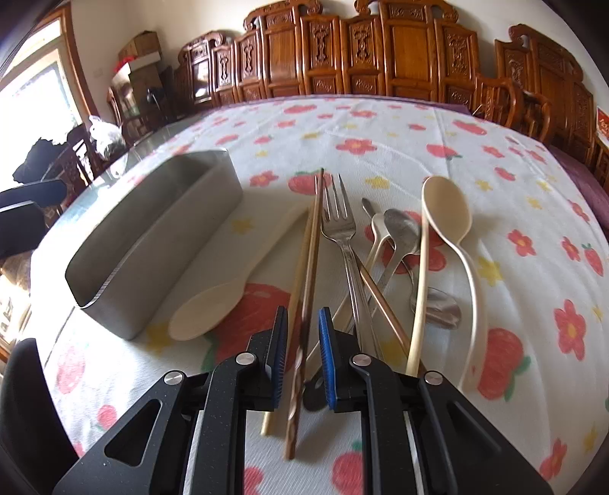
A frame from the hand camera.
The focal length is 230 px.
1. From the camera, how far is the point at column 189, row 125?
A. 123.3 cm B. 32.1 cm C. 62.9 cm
C.
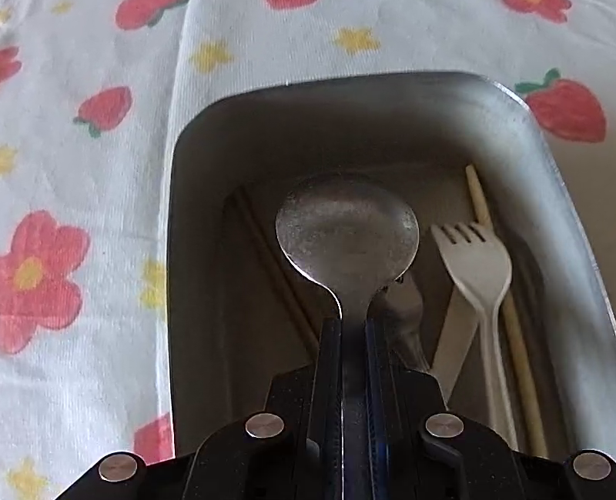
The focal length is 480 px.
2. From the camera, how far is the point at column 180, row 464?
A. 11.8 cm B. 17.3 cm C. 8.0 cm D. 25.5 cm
C.
